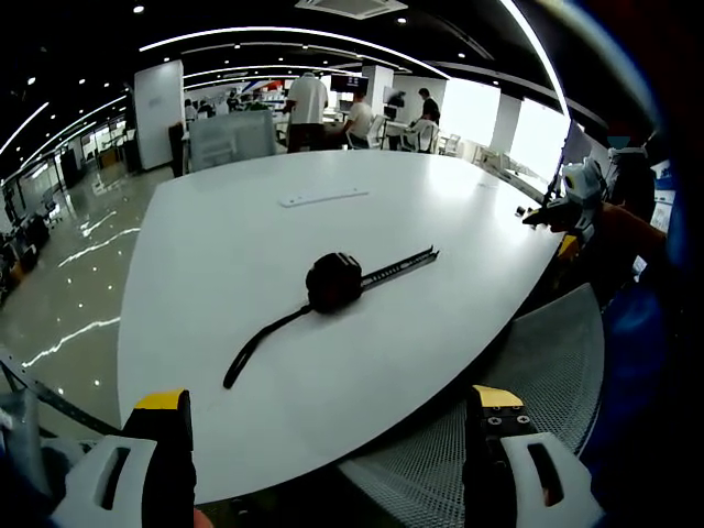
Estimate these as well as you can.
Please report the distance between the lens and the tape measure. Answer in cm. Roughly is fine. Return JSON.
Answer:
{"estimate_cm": 34}
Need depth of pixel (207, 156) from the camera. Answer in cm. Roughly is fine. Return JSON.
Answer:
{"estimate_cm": 93}
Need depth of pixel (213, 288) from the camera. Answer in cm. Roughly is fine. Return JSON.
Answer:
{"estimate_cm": 37}
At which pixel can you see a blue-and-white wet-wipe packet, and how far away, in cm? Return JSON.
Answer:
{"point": null, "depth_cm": null}
